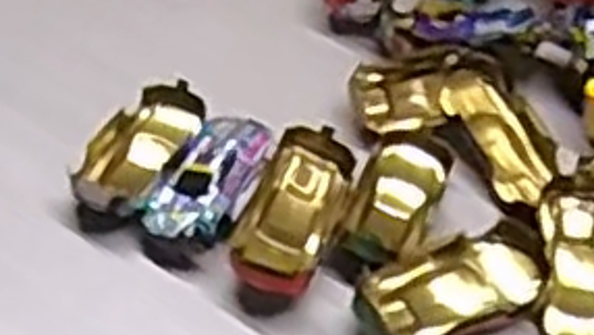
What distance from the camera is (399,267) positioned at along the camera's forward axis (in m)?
0.412

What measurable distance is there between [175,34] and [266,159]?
0.101 metres

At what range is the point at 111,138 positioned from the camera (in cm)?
45.2

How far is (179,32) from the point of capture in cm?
51.7

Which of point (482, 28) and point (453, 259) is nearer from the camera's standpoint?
point (453, 259)

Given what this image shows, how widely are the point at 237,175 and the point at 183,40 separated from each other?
0.336 feet

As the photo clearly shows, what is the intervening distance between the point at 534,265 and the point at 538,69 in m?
0.119

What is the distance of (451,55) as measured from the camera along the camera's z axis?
48.6cm

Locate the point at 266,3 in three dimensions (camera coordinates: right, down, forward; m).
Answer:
(-0.013, -0.070, 0.531)

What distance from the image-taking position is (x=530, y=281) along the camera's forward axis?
16.49 inches

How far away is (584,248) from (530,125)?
0.057 meters

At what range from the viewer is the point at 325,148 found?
17.62 inches

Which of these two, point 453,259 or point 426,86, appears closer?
point 453,259

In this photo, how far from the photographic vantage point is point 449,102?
0.477 meters

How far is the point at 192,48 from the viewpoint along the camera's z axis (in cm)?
51.0

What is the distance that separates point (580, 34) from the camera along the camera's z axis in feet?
1.628

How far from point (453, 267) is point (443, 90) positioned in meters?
0.082

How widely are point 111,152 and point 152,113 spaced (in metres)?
0.027

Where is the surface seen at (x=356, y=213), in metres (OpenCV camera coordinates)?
(0.020, 0.016, 0.446)

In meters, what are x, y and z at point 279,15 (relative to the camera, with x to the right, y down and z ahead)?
(-0.007, -0.064, 0.526)

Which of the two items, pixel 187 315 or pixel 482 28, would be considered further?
pixel 482 28
